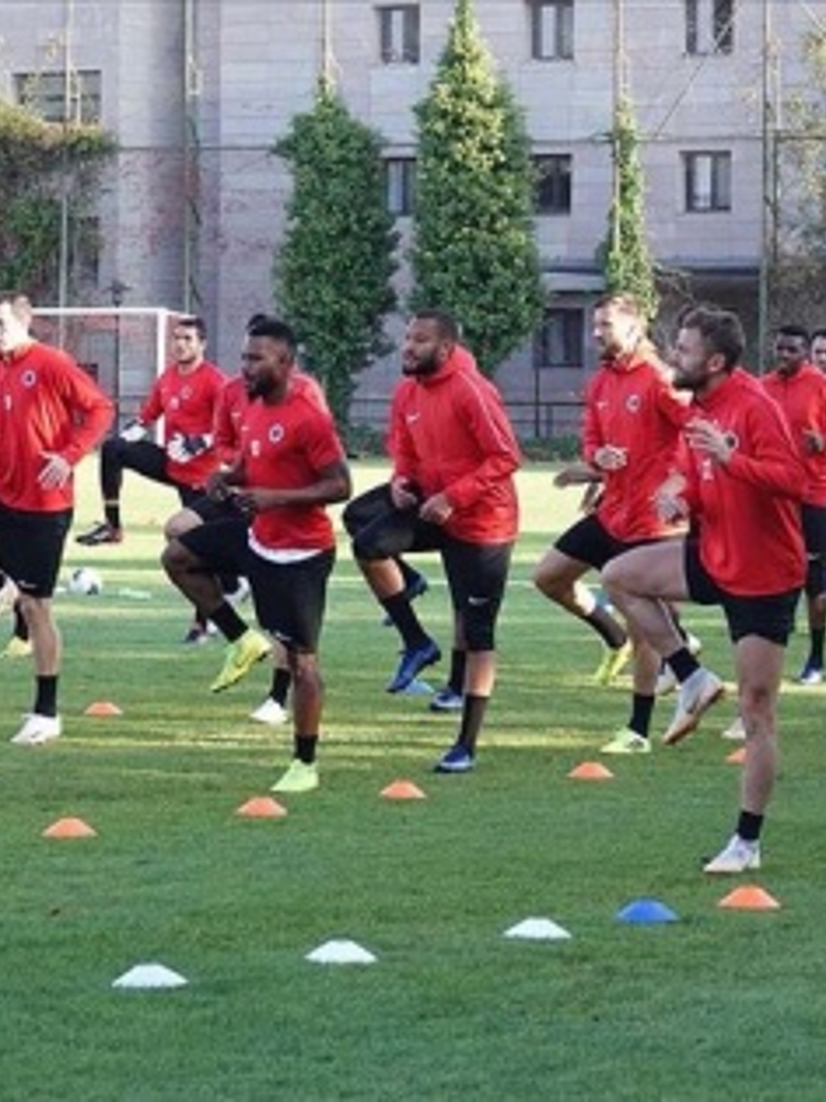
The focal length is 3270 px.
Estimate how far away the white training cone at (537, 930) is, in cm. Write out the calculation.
Edges: (503, 933), (569, 932)
Physical size ≈ 21.6 cm
Size in the image = √((569 − 503)² + (933 − 932)²) = 66 px
Distance from the camera = focal length × physical size / size in the image = 3270 × 21.6 / 66 = 1070.2 cm
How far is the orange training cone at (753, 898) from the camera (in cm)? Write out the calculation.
Edges: (718, 901), (779, 902)
Physical size ≈ 21.2 cm
Size in the image = √((779 − 718)² + (902 − 901)²) = 61 px
Distance from the camera = focal length × physical size / size in the image = 3270 × 21.2 / 61 = 1136.5 cm
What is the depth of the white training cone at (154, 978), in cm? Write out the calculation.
Edges: (112, 983), (187, 980)
Physical size ≈ 22.7 cm
Size in the image = √((187 − 112)² + (983 − 980)²) = 75 px
Distance from the camera = focal length × physical size / size in the image = 3270 × 22.7 / 75 = 989.7 cm
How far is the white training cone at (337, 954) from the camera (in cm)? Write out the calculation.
Edges: (305, 957), (377, 957)
Physical size ≈ 22.4 cm
Size in the image = 377 − 305 = 72 px
Distance from the camera = focal length × physical size / size in the image = 3270 × 22.4 / 72 = 1017.3 cm
